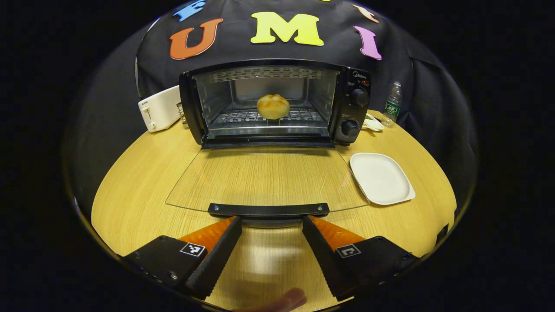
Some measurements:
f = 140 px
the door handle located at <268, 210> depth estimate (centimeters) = 14.5
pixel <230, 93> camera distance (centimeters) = 36.0
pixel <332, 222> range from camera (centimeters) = 15.2
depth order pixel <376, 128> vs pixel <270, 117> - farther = pixel <376, 128>
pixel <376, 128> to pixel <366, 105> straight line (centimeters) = 19.8
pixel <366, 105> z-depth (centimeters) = 19.4
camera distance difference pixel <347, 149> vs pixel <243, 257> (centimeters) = 15.5
